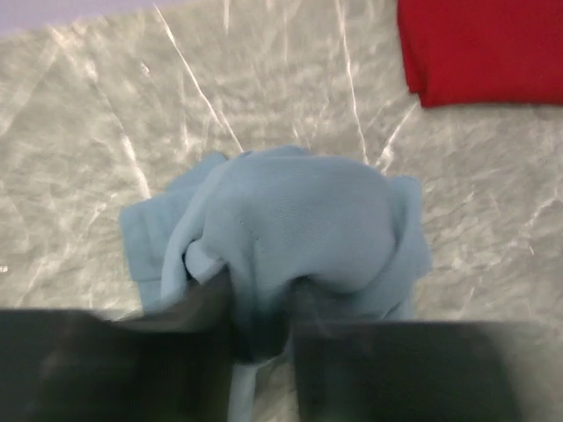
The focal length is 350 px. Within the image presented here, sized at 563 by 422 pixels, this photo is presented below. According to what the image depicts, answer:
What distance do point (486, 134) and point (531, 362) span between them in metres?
0.45

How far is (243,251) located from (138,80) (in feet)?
1.14

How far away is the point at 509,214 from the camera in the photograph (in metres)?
0.38

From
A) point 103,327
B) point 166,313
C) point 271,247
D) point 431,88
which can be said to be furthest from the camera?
point 431,88

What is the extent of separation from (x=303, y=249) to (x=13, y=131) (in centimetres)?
38.8

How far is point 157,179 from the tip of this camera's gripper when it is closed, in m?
0.25

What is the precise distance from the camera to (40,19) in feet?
1.30

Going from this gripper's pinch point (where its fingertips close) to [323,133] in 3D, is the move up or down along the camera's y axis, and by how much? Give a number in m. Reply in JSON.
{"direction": "up", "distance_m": 0.108}

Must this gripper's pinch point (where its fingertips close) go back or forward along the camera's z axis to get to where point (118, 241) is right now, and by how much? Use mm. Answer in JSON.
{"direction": "forward", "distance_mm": 187}

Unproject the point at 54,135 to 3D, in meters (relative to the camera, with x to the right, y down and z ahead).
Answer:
(-0.241, -0.082, 0.363)

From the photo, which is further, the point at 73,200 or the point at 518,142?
the point at 518,142

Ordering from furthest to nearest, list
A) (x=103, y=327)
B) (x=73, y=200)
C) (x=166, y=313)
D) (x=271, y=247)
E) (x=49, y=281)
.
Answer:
(x=73, y=200)
(x=49, y=281)
(x=271, y=247)
(x=166, y=313)
(x=103, y=327)

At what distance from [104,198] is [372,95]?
0.32 m

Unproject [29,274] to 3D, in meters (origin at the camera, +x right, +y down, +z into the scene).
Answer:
(-0.237, 0.058, 0.321)

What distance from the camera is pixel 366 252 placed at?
132mm

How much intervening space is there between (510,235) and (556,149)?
0.13m

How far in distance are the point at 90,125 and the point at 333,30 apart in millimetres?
313

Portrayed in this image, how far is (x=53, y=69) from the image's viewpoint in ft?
1.26

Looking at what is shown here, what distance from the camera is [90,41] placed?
40.0cm

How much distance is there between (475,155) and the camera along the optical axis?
39.8 centimetres

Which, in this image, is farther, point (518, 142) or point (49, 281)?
point (518, 142)

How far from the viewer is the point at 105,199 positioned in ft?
1.14

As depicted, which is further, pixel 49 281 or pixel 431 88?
pixel 431 88

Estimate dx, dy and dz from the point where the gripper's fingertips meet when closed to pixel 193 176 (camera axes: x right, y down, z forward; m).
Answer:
(-0.082, -0.055, 0.200)

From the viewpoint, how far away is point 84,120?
1.216 ft

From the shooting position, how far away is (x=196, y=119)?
38.2 centimetres

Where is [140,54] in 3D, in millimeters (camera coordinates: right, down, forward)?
(-164, -186, 400)
